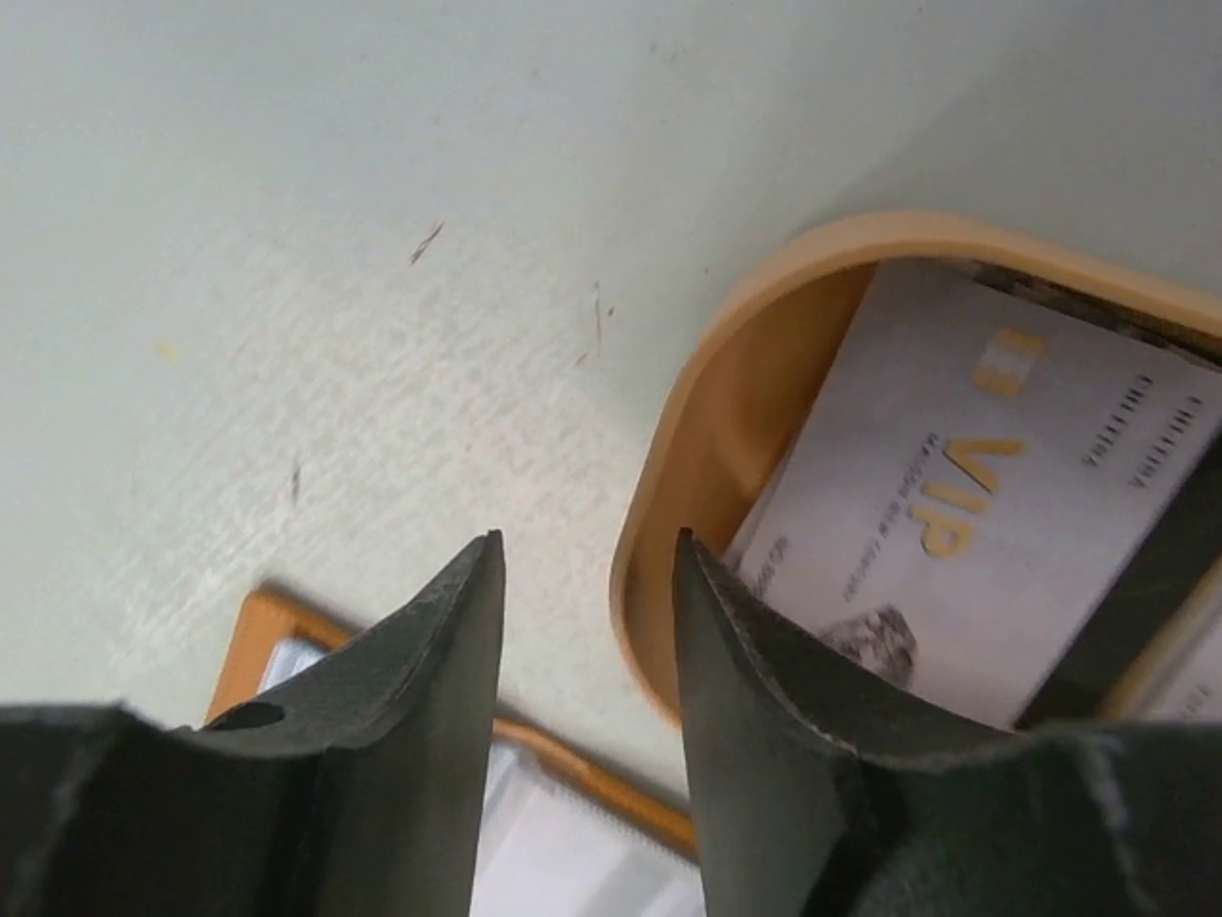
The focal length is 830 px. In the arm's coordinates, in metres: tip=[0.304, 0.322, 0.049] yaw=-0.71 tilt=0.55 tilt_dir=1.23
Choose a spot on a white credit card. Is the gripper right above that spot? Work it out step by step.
White credit card: at (1007, 438)
Spot straight below the gripper: (622, 476)
Gap right in the image: about 0.073 m
Gap up in the image: about 0.021 m
Image right, in the arm's axes = (cos(yaw), sin(yaw)) = (cos(-0.71), sin(-0.71)) = (0.758, -0.652)
Image up, in the arm's axes = (-sin(yaw), cos(yaw)) = (0.652, 0.758)
Move = gap right * image right + gap up * image up = 0.073 * (0.758, -0.652) + 0.021 * (0.652, 0.758) = (0.069, -0.032) m
Target = tip + move = (0.304, 0.322) + (0.069, -0.032) = (0.373, 0.290) m
Distance to move = sqrt(0.069^2 + (-0.032)^2) = 0.076 m
Lined up (within 0.02 m)? 0.076 >= 0.02, so no
